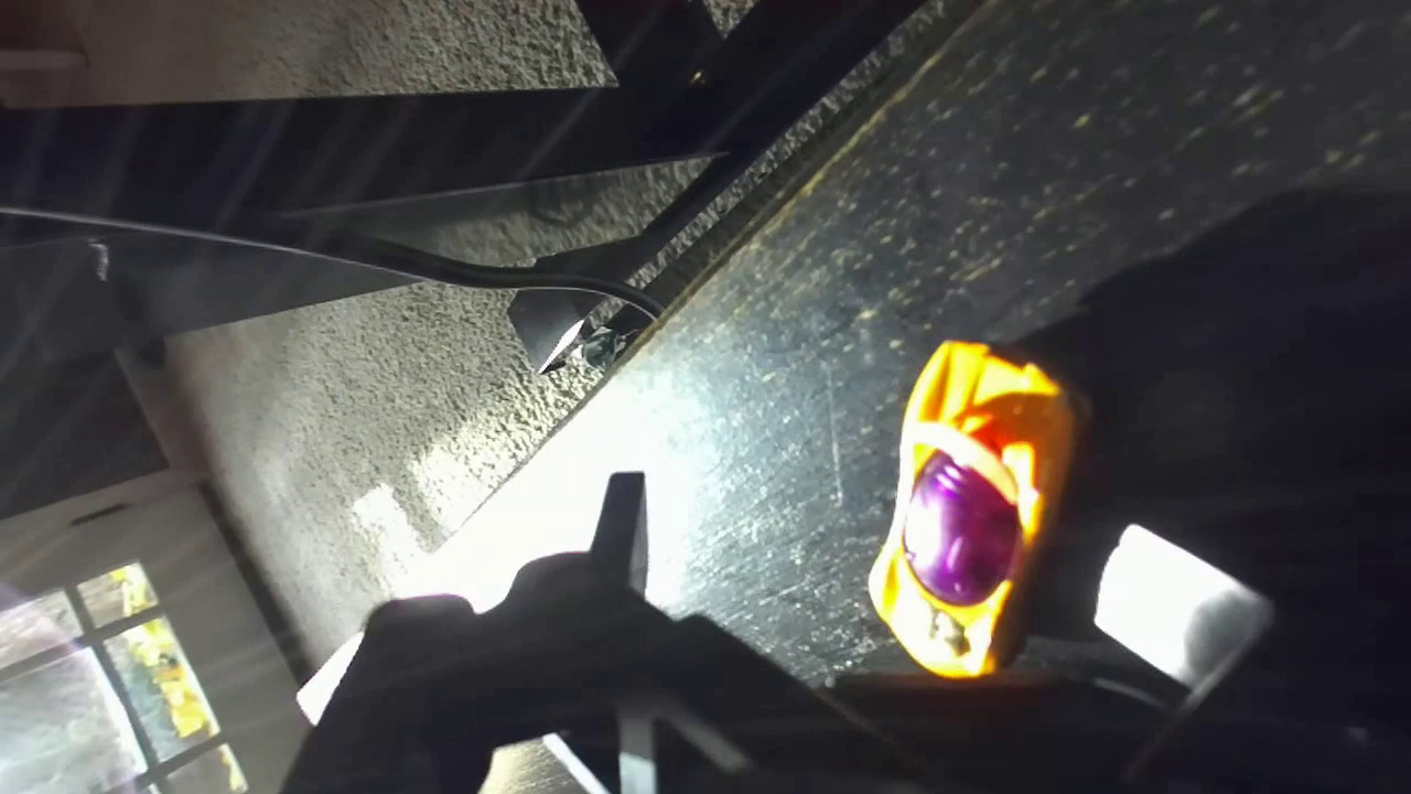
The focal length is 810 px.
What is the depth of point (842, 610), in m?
0.201
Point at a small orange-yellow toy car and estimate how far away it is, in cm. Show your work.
Position in the image: (992, 422)
Endpoints: (898, 492), (1043, 532)
Size in the image = √((1043 − 898)² + (532 − 492)²) = 150 px
Real size ≈ 2.6 cm
Depth = focal length × real size ÷ size in the image = 810 × 2.6 ÷ 150 = 14.0 cm
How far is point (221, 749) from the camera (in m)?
2.323
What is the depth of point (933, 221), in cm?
15.3
